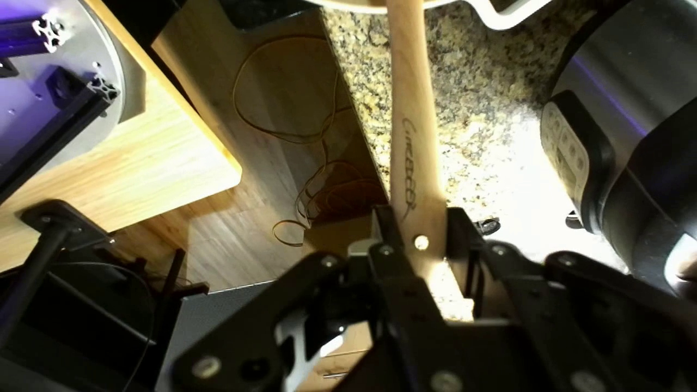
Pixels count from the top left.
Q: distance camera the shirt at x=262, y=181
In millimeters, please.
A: No shirt in this image
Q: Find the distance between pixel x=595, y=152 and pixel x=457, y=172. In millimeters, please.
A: 227 mm
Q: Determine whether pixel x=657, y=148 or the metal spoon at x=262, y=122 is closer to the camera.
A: Metal spoon not found
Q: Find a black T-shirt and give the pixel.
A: Black T-shirt not found
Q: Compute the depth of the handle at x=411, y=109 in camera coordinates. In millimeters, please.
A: 166 mm
